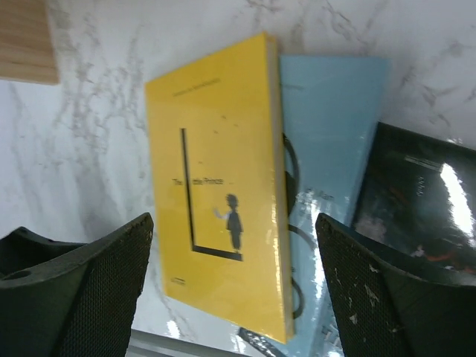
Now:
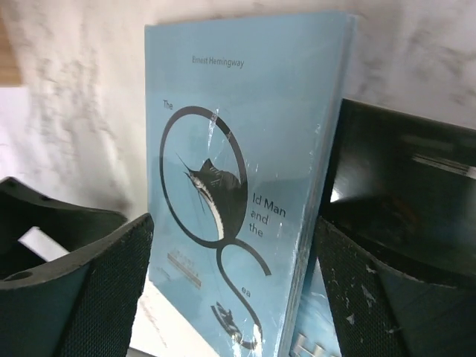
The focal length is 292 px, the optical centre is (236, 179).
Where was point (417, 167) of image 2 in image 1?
[403, 162]
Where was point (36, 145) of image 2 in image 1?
[62, 138]
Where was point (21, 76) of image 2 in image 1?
[59, 76]
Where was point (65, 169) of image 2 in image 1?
[90, 162]
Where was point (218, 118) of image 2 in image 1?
moved
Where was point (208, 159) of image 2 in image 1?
moved
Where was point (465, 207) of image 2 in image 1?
[433, 189]
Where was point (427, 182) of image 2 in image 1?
[409, 172]
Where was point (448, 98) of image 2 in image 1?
[424, 119]
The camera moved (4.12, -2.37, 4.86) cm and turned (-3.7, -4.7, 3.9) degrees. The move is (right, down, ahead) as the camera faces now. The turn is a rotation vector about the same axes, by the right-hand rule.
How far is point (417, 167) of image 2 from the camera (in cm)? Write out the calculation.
Same point in image 1: (403, 162)
Lens distortion: small
Without the rotation = (403, 162) rotated by (3.7, 4.7, -3.9) degrees = (435, 129)
Shift in y = 129 - 167 = -38 px
Pixels from centre = 129 - 179 = -50 px
Depth = (focal length · move down - pixels from centre · move ahead) / shift = (292 · (-2.37) - (-50) · 4.86) / (-38) = (-692.04 - (-243)) / (-38) = -449.04 / (-38) = 11.8 cm
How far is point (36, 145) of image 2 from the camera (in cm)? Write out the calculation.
Same point in image 1: (62, 138)
Lens distortion: small
Without the rotation = (62, 138) rotated by (3.7, 4.7, -3.9) degrees = (89, 132)
Shift in x = 89 - 36 = 53 px
Pixels from centre = 89 - 236 = -147 px
Depth = (focal length · move right - pixels from centre · move ahead) / shift = (292 · 4.12 - (-147) · 4.86) / 53 = (1203.04 - (-714.42)) / 53 = 1917.46 / 53 = 36.2 cm
